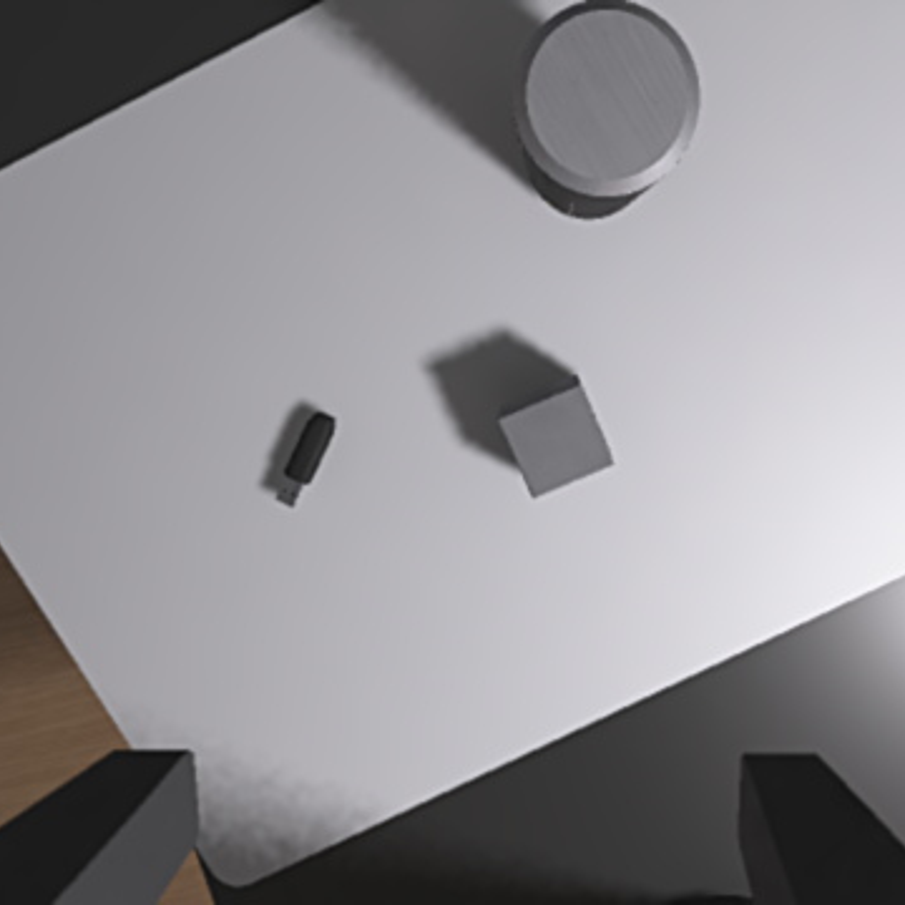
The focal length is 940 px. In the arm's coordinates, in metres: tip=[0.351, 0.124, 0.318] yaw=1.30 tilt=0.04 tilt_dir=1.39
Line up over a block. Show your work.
Block: pixel (554, 436)
Where the gripper would land: (532, 378)
Error right in the image ≈ 0.009 m
Error up in the image ≈ -0.019 m
Image right, in the arm's axes = (cos(yaw), sin(yaw)) = (cos(1.30), sin(1.30)) = (0.267, 0.964)
Image up, in the arm's axes = (-sin(yaw), cos(yaw)) = (-0.964, 0.267)
Move = error right × image right + error up × image up = 0.009 × (0.267, 0.964) + (-0.019) × (-0.964, 0.267) = (0.021, 0.004) m
New position = tip + move = (0.351, 0.124) + (0.021, 0.004) = (0.372, 0.128) m
Length of the move = √(0.021² + 0.004²) = 0.021 m
Lined up already (within 0.02 m)? 0.021 ≥ 0.02, so no
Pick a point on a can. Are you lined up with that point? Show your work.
Can: pixel (604, 106)
Where the gripper would land: (532, 378)
Error right in the image ≈ 0.022 m
Error up in the image ≈ 0.091 m
Image right, in the arm's axes = (cos(yaw), sin(yaw)) = (cos(1.30), sin(1.30)) = (0.267, 0.964)
Image up, in the arm's axes = (-sin(yaw), cos(yaw)) = (-0.964, 0.267)
Move = error right × image right + error up × image up = 0.022 × (0.267, 0.964) + 0.091 × (-0.964, 0.267) = (-0.082, 0.046) m
New position = tip + move = (0.351, 0.124) + (-0.082, 0.046) = (0.269, 0.170) m
Length of the move = √((-0.082)² + 0.046²) = 0.094 m
Lined up (within 0.02 m)? 0.094 ≥ 0.02, so no
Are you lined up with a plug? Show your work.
Plug: pixel (307, 456)
Where the gripper would land: (532, 378)
Error right in the image ≈ -0.096 m
Error up in the image ≈ -0.033 m
Image right, in the arm's axes = (cos(yaw), sin(yaw)) = (cos(1.30), sin(1.30)) = (0.267, 0.964)
Image up, in the arm's axes = (-sin(yaw), cos(yaw)) = (-0.964, 0.267)
Move = error right × image right + error up × image up = -0.096 × (0.267, 0.964) + (-0.033) × (-0.964, 0.267) = (0.006, -0.101) m
New position = tip + move = (0.351, 0.124) + (0.006, -0.101) = (0.357, 0.023) m
Length of the move = √(0.006² + (-0.101)²) = 0.101 m
Lined up (within 0.02 m)? 0.101 ≥ 0.02, so no
